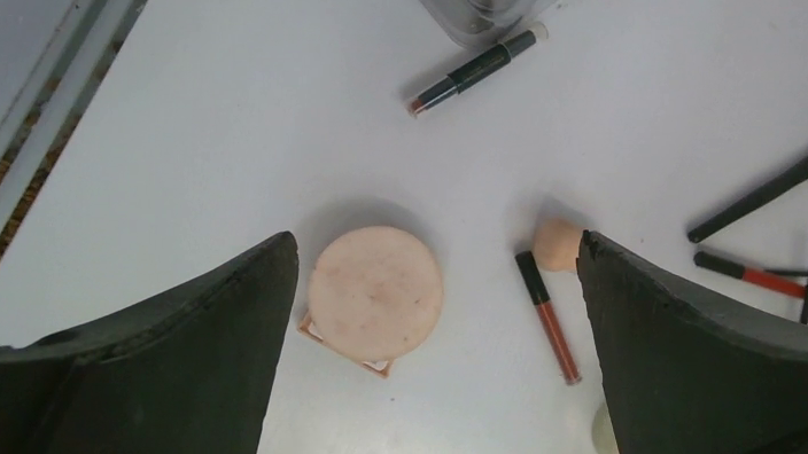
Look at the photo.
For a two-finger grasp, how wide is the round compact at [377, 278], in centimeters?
About 8.8 cm, judging by the image.
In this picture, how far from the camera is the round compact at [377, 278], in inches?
Roughly 12.8 in from the viewpoint.
